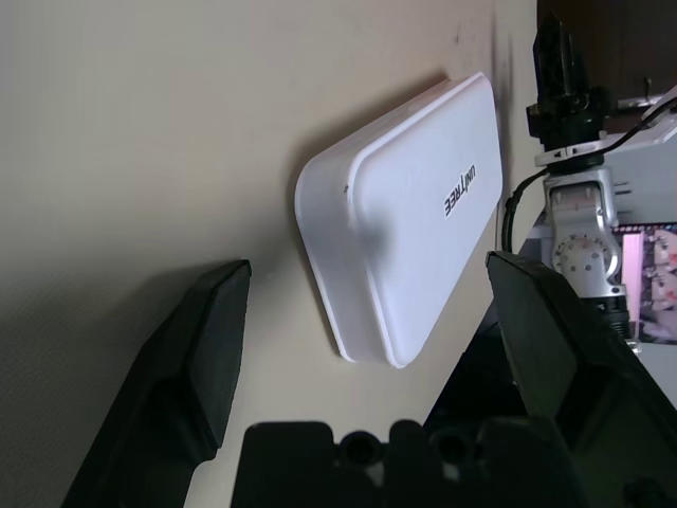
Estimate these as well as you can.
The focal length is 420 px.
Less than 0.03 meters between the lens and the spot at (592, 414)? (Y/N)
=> N.
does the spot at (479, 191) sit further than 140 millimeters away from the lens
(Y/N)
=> Y.
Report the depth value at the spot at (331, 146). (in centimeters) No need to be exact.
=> ~16 centimeters.
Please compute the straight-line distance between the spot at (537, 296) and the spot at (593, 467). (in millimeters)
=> ~34 millimeters.
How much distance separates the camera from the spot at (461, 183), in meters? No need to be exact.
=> ~0.22 meters.
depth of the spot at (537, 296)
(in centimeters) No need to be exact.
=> ~9 centimeters.
